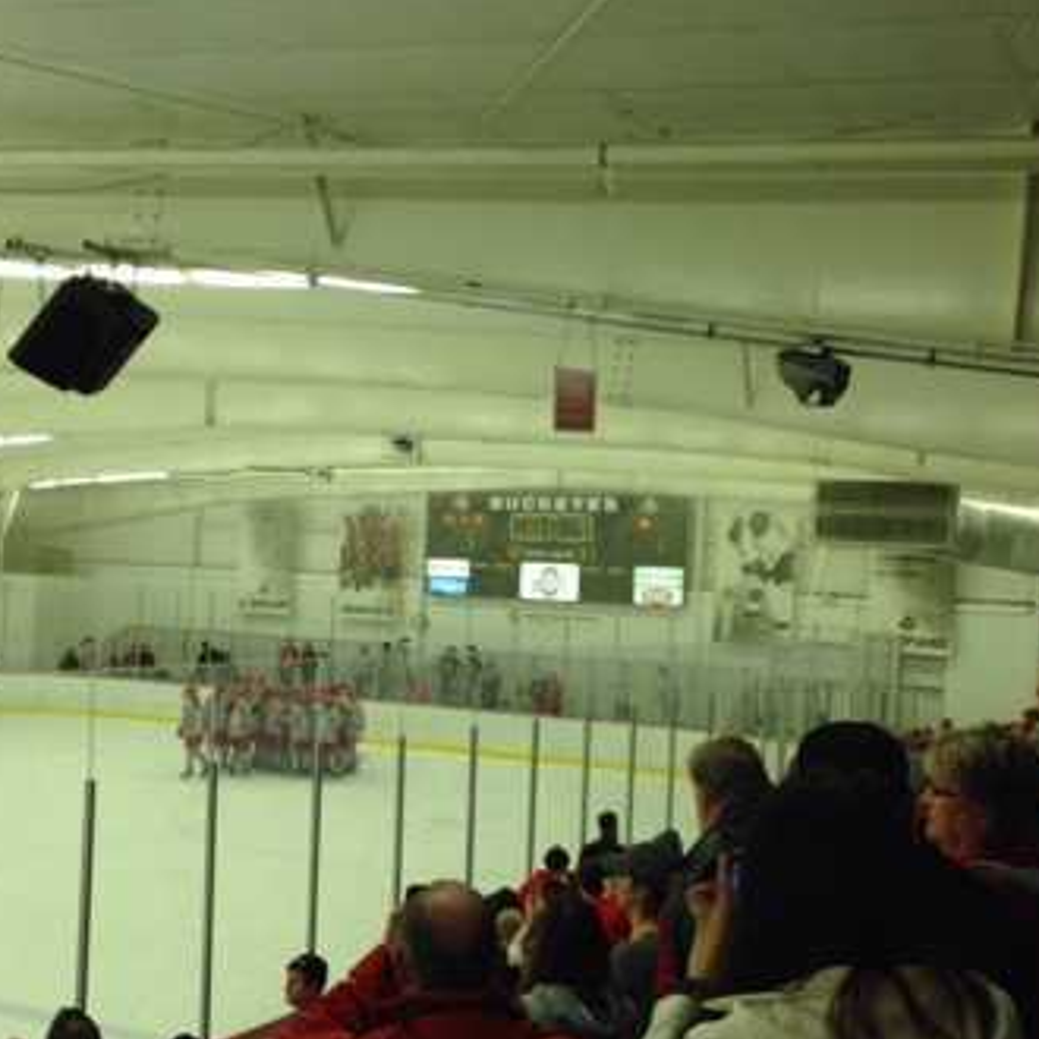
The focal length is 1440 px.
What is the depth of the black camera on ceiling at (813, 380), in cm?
682.8
